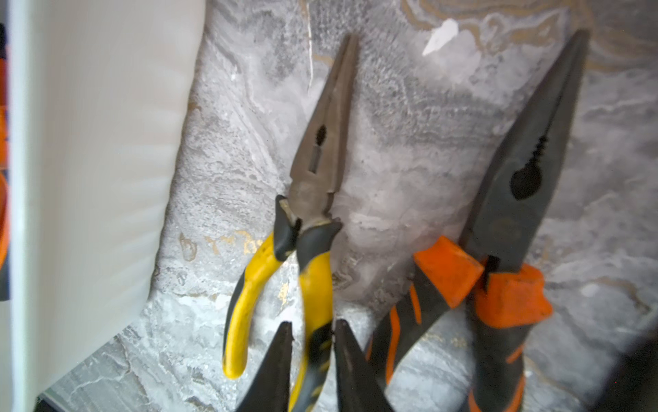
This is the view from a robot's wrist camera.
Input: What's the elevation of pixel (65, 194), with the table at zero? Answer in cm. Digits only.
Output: 5.1
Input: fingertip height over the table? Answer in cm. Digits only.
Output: 2.2
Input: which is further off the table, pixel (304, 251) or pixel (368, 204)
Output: pixel (304, 251)
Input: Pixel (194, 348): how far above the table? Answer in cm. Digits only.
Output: 0.0
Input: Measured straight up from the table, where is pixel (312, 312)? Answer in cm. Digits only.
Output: 2.5
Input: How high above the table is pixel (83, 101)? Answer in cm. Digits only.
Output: 4.8
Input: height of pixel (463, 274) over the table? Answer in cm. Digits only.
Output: 1.7
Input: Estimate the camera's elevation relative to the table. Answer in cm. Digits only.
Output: 10.1
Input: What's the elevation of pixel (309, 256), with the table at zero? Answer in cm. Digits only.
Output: 2.2
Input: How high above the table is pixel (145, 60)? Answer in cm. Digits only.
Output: 2.8
